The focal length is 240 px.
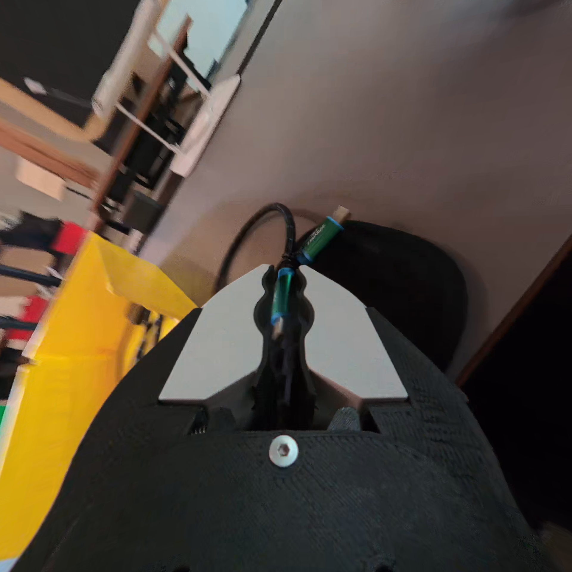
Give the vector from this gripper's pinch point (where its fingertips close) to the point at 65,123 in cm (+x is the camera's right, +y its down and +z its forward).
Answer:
(-37.0, -26.4, 26.1)

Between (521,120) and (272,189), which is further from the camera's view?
(272,189)

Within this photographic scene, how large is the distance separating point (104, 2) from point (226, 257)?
0.471m

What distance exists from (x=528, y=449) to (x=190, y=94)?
5.215 m

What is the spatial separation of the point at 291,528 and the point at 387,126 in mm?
233

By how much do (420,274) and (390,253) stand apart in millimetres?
20

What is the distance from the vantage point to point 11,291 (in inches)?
58.61

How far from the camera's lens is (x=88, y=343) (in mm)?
399

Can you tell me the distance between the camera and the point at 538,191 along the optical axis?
11.3 cm

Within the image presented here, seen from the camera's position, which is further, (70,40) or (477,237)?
(70,40)

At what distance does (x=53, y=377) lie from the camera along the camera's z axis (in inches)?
13.38

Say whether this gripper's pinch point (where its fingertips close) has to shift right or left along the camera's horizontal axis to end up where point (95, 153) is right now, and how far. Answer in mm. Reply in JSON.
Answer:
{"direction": "left", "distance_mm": 2374}

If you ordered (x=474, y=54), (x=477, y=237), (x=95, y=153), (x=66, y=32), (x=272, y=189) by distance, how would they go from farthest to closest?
(x=95, y=153) > (x=66, y=32) > (x=272, y=189) > (x=474, y=54) > (x=477, y=237)

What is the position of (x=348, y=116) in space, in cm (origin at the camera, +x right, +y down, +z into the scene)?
(5.8, -15.5, 22.0)

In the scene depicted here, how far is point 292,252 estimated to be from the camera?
0.507ft

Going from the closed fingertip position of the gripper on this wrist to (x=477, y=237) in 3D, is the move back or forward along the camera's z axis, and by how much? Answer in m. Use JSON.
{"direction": "back", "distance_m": 0.021}

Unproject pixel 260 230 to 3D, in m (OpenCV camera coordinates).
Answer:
(-0.027, -0.059, 0.256)

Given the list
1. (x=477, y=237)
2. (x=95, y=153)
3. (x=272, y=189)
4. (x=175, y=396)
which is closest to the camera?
(x=175, y=396)

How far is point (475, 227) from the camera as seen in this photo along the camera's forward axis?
0.410 ft

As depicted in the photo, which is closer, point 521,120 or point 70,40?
point 521,120

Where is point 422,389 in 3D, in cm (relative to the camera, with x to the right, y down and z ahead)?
(3.7, 2.8, 6.5)

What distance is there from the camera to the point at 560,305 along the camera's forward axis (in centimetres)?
9.8

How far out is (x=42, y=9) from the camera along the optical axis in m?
0.354

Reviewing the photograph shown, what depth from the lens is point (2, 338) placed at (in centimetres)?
177.2

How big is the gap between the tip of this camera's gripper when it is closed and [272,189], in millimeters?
156

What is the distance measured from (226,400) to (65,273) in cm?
212.0

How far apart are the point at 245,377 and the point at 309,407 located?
0.076 m
